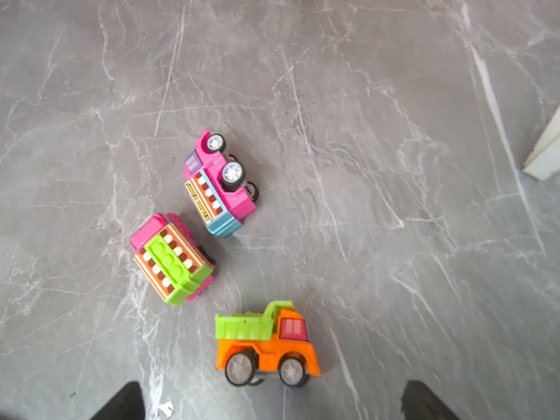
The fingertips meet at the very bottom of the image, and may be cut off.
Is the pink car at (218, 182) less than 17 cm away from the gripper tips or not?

yes

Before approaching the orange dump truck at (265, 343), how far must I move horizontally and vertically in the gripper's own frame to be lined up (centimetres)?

left by 0.2 and down by 2.3

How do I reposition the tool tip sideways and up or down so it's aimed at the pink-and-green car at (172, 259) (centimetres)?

left by 4.6 and up by 0.2

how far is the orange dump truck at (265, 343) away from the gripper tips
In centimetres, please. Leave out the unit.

4.6

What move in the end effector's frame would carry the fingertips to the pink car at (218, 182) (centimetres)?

left by 2.7, up by 2.5 and forward by 9.9

